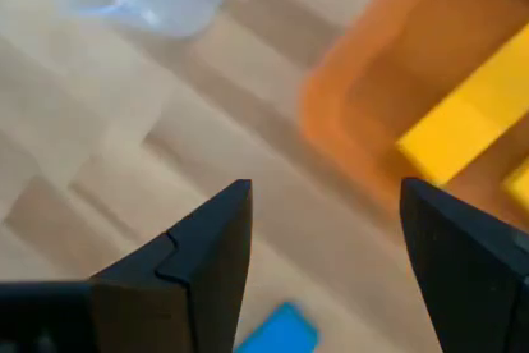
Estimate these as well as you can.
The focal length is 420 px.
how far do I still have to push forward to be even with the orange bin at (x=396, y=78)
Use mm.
Still 118 mm.

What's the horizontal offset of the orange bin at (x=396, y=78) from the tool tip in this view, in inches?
About 1.8 in to the right, I think.

